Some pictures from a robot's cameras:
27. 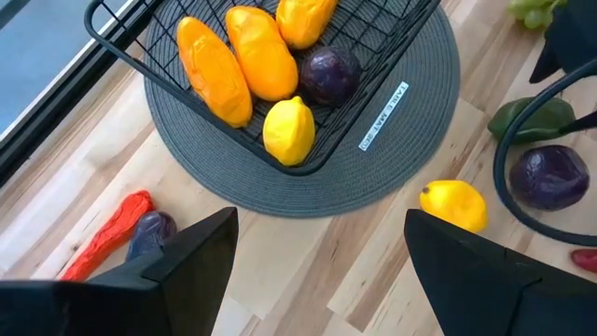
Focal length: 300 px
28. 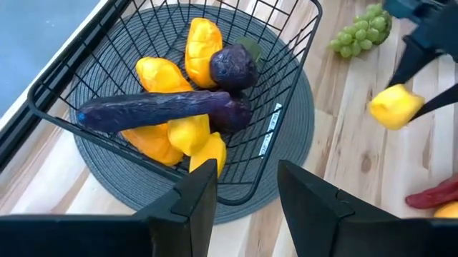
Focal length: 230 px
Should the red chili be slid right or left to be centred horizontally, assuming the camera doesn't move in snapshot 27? right
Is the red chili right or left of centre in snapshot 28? right
